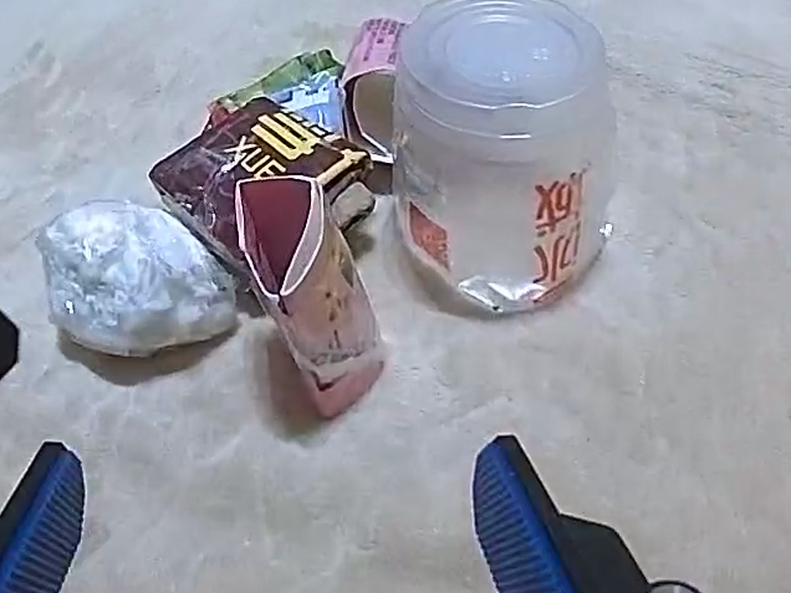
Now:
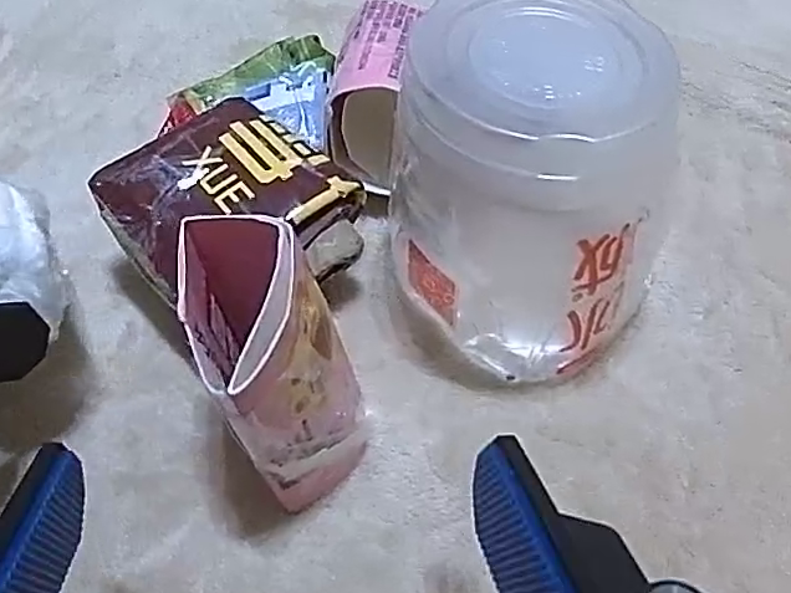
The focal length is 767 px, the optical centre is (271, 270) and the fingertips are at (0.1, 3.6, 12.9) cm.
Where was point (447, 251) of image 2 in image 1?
[439, 209]
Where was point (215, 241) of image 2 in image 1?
[261, 197]
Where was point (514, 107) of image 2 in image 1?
[481, 88]
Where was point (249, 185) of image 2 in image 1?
[280, 162]
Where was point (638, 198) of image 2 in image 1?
[581, 151]
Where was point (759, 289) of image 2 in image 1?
[701, 231]
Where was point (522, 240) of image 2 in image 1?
[495, 191]
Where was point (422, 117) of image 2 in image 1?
[413, 101]
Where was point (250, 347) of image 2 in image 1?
[293, 269]
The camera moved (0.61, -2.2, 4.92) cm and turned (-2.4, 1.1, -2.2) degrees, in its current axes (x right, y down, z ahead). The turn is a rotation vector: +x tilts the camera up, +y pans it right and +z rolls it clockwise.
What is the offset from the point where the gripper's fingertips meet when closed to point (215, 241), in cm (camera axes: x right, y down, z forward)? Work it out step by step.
Match in image 1: (261, 197)
Lens distortion: small
With the camera's turn undone = (261, 197) rotated by (2.4, -1.1, 2.2) degrees = (250, 164)
Disparity in y = 164 - 241 = -77 px
Pixels from centre = 164 - 270 = -106 px
Depth = (focal length * move down - pixels from centre * move ahead) / disparity = (767 * (-2.2) - (-106) * 4.92) / (-77) = (-1687.4 - (-521.52)) / (-77) = -1165.88 / (-77) = 15.1 cm
Right of the camera = (x - centre x) * depth / focal length = (215 - 271) * 15.1 / 767 = -1.1 cm
Down from the camera = (y - centre y) * depth / focal length = (241 - 270) * 15.1 / 767 = -0.6 cm
Offset = (right, down, depth) - fingertips = (-1.1, -0.6, 15.1) - (0.1, 3.6, 12.9) = (-1.2, -4.2, 2.2) cm
Would the fingertips close on that exact spot? no
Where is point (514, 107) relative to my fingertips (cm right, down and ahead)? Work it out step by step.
Match in image 1: (481, 88)
Lens distortion: too large to triangulate
Depth by eye: about 13.7 cm
Right of the camera: about 4.6 cm
Down from the camera: about -3.1 cm
Offset = (right, down, depth) - fingertips = (4.6, -3.1, 13.7) - (0.1, 3.6, 12.9) = (4.5, -6.7, 0.8) cm
Would the fingertips close on that exact spot? no
